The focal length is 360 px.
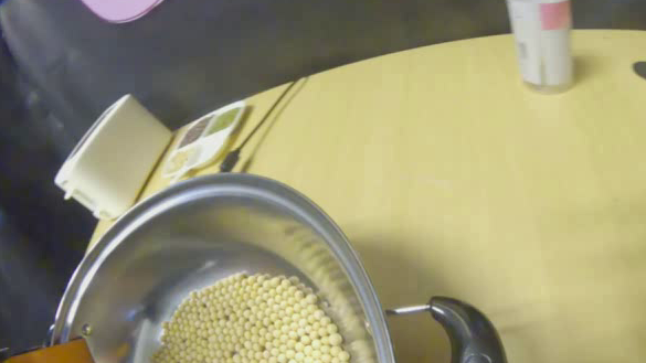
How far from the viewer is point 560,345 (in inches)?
6.26

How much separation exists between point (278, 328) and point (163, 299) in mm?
108

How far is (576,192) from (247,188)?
9.47 inches

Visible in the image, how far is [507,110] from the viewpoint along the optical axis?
323 millimetres

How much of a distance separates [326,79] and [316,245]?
42.5 centimetres

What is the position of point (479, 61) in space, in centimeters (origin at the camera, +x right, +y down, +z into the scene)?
(18.7, -18.8, 40.7)

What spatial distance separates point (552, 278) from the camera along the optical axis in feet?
0.631

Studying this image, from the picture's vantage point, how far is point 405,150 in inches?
13.59

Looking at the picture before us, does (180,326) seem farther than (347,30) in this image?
No

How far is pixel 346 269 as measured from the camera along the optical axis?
135 mm

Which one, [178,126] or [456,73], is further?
[178,126]

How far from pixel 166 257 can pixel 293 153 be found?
23.4 cm

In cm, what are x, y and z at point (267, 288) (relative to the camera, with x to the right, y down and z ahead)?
(-3.7, 7.3, 21.2)

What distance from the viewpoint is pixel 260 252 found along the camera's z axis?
0.216 meters

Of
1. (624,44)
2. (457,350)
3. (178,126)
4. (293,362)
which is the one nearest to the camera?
(457,350)

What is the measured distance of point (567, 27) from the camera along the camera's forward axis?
25.5cm

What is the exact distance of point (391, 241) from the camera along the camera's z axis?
28.0cm

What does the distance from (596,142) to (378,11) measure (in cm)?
35.7

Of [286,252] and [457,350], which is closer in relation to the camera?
[457,350]

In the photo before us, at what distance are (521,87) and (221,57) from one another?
463mm

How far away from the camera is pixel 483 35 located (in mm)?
449

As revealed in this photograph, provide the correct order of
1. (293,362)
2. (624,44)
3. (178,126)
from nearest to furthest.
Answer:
(293,362) → (624,44) → (178,126)

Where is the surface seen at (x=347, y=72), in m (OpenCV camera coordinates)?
(0.026, -0.191, 0.523)
